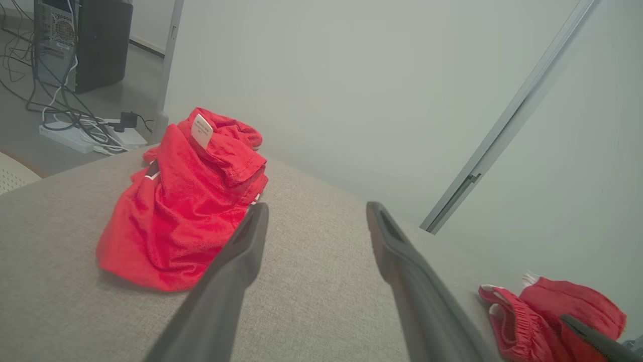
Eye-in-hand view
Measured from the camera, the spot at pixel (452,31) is 62.8cm away.
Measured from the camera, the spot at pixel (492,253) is 84.2cm away.
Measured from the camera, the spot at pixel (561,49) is 60.9cm away.
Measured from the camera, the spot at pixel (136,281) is 18.4cm away.
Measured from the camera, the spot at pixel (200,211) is 25.7cm away.
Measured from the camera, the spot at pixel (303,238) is 31.2cm away.
